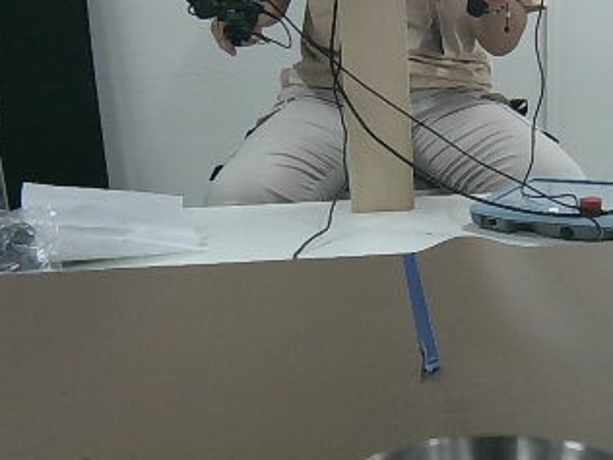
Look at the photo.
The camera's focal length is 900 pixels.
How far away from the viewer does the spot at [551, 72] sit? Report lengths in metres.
2.58 metres
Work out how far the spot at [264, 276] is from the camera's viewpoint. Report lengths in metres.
0.69 metres
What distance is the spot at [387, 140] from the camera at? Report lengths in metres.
1.30 metres
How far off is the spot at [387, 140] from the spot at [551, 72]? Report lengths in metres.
1.45 metres
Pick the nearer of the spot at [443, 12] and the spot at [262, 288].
the spot at [262, 288]
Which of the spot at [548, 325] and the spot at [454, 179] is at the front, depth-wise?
the spot at [548, 325]
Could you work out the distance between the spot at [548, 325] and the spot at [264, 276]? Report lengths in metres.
0.23 metres
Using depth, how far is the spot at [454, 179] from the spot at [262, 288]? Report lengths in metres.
1.00 metres
